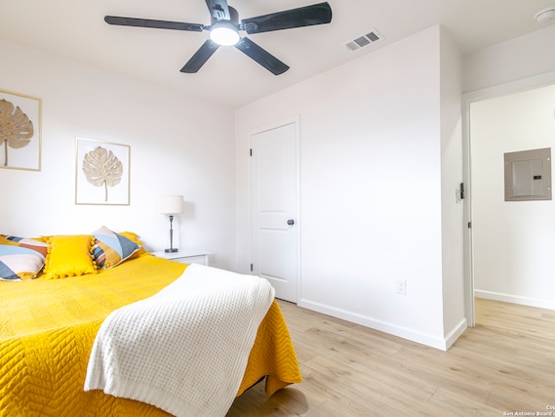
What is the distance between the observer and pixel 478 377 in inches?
70.4

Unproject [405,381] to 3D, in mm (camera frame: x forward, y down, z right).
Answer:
(1754, 1063, 786)

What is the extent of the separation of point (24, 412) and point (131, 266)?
60.2 inches

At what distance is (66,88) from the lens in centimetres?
261

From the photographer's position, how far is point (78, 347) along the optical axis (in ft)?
3.21

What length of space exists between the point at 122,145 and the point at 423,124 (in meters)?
2.84

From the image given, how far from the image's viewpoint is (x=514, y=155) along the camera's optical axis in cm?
331

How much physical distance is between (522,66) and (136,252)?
365 cm

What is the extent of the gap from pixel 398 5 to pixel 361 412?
255cm

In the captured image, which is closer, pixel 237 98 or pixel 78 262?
pixel 78 262

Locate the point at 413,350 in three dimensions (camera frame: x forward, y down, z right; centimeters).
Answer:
(215, 107, 102)

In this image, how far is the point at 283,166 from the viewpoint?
336 centimetres

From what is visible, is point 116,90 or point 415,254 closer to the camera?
point 415,254

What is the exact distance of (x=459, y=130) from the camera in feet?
8.26

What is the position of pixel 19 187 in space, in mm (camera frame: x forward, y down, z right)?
(2363, -172, -2173)

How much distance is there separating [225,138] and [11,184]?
2295 millimetres

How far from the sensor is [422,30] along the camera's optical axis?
2.25m

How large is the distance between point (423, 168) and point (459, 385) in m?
1.48

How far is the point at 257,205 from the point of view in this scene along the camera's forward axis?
145 inches

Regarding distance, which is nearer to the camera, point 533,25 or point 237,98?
point 533,25

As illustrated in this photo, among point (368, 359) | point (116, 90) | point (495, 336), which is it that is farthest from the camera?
point (116, 90)

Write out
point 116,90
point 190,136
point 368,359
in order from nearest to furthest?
point 368,359 → point 116,90 → point 190,136

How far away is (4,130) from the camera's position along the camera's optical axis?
7.59 ft
